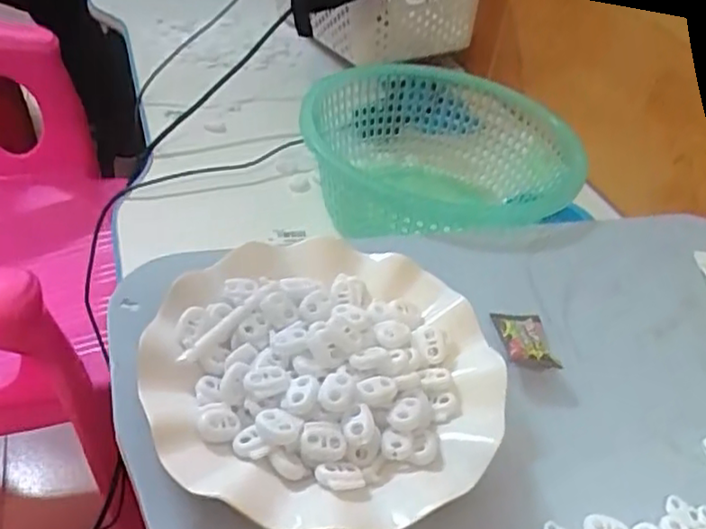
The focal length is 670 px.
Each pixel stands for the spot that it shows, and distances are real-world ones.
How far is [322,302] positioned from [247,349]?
2.00 inches

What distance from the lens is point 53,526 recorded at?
118.1cm

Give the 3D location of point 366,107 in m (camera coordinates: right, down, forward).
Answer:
(0.013, -0.151, 0.642)

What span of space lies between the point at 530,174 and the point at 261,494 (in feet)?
1.448

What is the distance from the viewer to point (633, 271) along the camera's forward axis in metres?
0.483

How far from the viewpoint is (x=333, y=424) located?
12.33 inches

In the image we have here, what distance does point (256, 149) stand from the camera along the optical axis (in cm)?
67.9

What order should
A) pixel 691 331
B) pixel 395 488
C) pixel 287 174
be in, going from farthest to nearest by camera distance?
pixel 287 174
pixel 691 331
pixel 395 488

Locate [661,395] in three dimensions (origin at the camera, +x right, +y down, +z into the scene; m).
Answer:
(0.183, 0.078, 0.396)

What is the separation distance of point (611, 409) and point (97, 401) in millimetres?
488

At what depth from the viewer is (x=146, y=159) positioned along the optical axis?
0.647m

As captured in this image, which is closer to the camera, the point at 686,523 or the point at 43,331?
the point at 686,523

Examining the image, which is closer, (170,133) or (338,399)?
(338,399)

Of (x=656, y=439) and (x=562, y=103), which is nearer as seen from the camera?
(x=656, y=439)

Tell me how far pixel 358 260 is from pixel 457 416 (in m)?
0.115

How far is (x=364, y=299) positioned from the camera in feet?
1.267

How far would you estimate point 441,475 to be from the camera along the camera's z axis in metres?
0.310

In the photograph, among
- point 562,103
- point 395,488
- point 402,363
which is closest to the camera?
point 395,488

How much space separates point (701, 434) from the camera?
37.6 centimetres

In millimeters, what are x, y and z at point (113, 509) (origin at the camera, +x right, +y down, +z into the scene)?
(-256, 262, 712)

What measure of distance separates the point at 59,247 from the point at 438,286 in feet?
2.291

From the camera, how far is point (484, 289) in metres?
0.438

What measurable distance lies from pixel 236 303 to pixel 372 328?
0.076m
